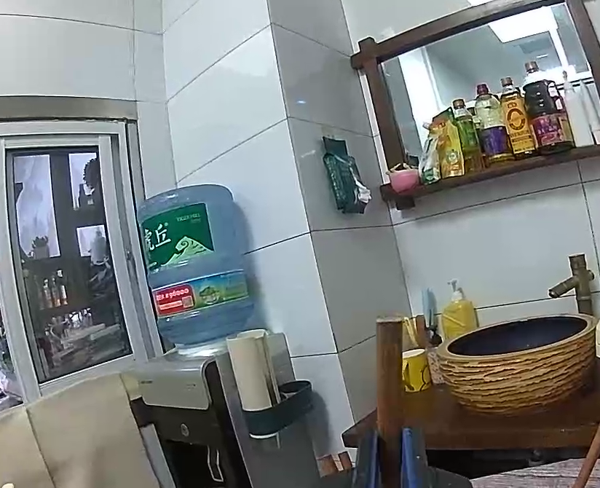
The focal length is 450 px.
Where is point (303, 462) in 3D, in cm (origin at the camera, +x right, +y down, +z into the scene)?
(-0.7, 57.6, 109.6)

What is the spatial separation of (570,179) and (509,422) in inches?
26.81

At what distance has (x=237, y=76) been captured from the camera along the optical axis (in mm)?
1227

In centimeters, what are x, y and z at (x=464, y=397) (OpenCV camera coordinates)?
(34.3, 31.9, 85.4)

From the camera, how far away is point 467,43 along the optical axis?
47.20 inches

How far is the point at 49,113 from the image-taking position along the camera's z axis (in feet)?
3.709

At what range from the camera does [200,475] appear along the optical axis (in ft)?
3.520

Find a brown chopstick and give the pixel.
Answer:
(388, 379)

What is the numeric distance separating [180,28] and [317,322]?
1.121m

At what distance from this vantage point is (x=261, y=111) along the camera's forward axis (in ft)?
3.834

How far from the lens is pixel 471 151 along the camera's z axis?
114.2 centimetres

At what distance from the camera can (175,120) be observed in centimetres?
143.0

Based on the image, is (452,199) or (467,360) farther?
(452,199)

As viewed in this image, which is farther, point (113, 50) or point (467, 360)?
point (113, 50)

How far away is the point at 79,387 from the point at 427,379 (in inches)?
37.85

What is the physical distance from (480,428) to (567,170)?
0.729 m

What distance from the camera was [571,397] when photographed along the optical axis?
75.4cm

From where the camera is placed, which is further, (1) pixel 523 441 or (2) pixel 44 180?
(2) pixel 44 180
